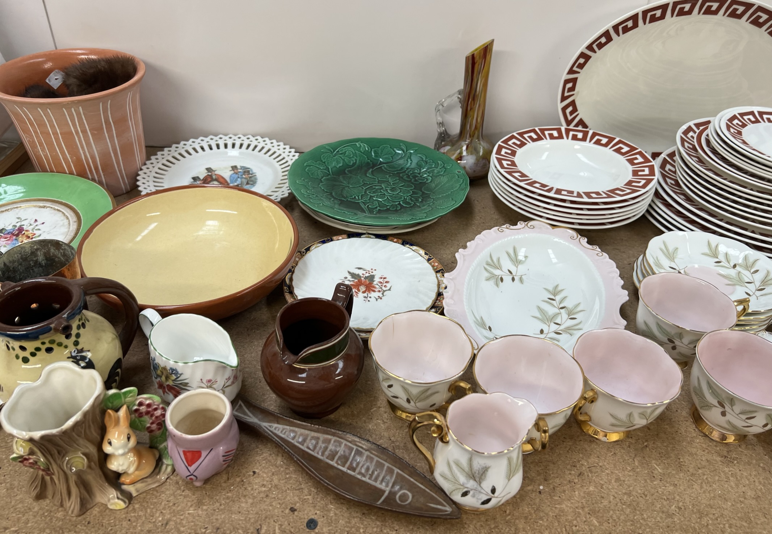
1. How far into the scene is the red and white dinner plate at (x=573, y=176), counting from the camera? Measure in millimetres. No need to be exact.
836
2. How far away does the metal leaf-shaped object sit from the point where this was shot? Measure in millimetres. No need to be exact.
548
3. does the green majolica leaf plate at (x=378, y=181) sit further than 400 mm away from the lens
(yes/no)
yes
4. What distance separates the floral plate with red flowers at (x=367, y=276) from the camera? Measure in millimetres. No need to be exact.
732
5. What depth does the camera see the spot at (x=762, y=91) at? Measure in millimetres. No need to be exact.
852
6. Estimate the true distance between the metal leaf-shaped object at (x=350, y=464) and the red and white dinner plate at (x=573, y=176). Measure in millimetres. No need to be exact.
490
